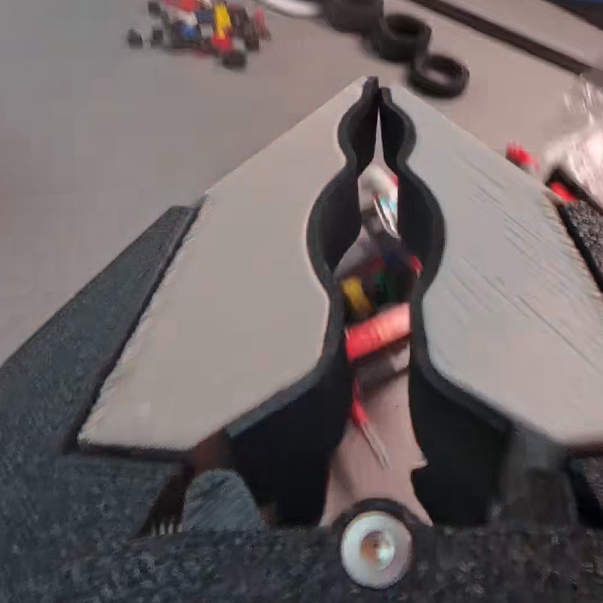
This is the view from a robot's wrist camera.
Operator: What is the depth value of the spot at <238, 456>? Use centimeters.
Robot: 7.2 cm.
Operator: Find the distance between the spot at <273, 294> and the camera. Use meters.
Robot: 0.084 m, roughly.
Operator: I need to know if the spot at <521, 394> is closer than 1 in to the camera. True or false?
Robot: false
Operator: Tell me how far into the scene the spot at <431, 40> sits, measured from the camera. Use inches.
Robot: The spot at <431, 40> sits about 16.5 in away.
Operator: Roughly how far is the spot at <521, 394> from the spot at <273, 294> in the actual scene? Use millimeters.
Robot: About 33 mm, straight-line.
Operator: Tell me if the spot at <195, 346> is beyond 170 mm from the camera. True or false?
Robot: false
